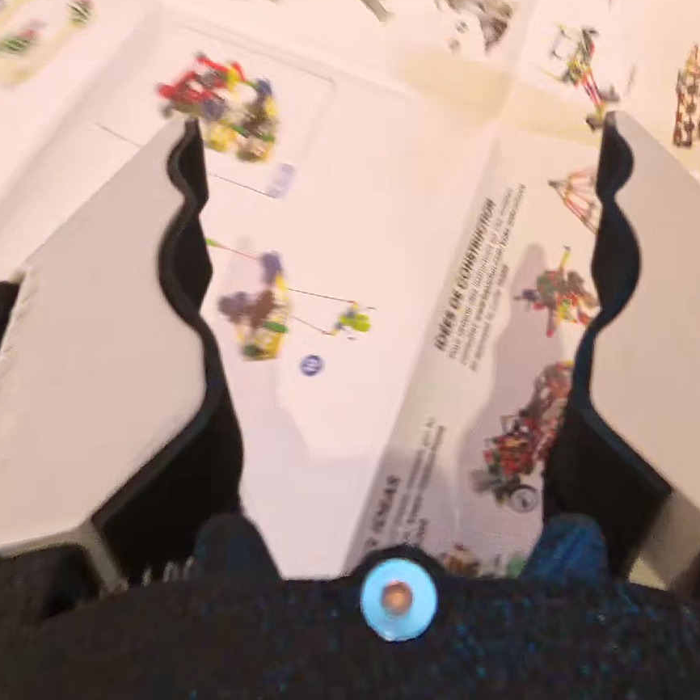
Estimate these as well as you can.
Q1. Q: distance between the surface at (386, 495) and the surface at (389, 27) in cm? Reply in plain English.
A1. Close to 17.6 cm.

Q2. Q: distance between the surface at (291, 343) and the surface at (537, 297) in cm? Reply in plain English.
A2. Close to 9.4 cm.

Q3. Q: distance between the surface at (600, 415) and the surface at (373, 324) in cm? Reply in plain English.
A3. Close to 18.0 cm.

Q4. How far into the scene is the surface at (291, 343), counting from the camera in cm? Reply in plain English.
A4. Looks like 25.1 cm.

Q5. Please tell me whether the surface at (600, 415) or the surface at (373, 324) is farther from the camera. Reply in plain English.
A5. The surface at (373, 324) is more distant.

